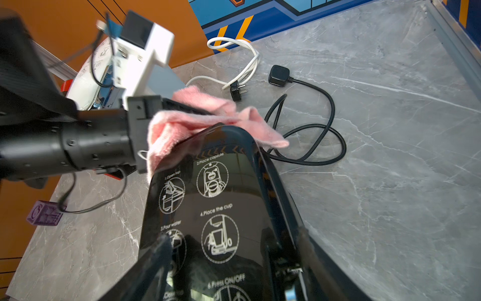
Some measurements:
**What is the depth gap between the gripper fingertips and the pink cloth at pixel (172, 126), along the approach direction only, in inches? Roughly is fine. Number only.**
3

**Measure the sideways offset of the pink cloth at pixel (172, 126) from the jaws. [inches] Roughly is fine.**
2 to the left

